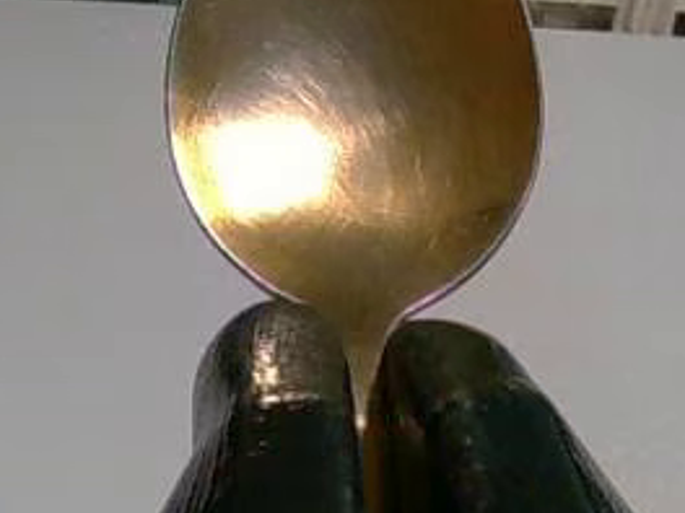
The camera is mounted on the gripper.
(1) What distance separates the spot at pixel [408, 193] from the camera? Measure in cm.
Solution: 12.0 cm
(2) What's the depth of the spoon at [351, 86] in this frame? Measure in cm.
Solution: 12.1 cm
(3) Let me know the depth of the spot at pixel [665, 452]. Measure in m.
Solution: 0.311 m
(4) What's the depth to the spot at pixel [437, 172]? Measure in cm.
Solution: 12.1 cm
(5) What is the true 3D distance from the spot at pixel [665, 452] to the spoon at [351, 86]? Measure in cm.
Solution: 22.4 cm
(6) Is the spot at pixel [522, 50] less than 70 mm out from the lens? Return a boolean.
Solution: false
